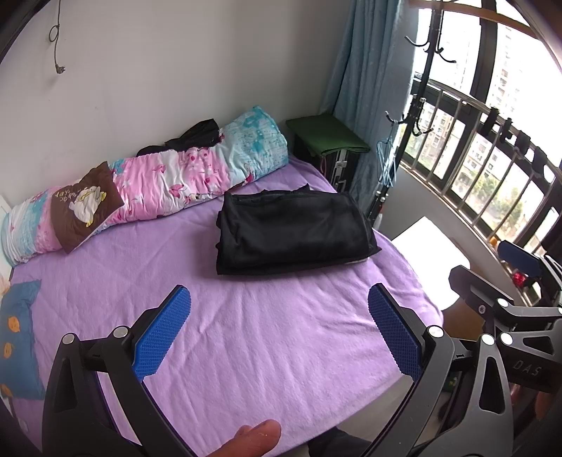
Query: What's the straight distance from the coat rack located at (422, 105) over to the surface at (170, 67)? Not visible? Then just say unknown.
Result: Somewhere around 1172 mm.
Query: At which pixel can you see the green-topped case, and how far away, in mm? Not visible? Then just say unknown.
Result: (326, 135), 1133 mm
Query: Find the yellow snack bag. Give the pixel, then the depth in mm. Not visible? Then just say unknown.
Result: unknown
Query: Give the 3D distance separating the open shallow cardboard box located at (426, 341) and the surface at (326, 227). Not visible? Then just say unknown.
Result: unknown
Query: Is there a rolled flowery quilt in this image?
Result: yes
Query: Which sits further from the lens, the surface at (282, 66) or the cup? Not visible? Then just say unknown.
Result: unknown
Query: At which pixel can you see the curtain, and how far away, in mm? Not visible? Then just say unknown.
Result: (355, 88), 1033 mm
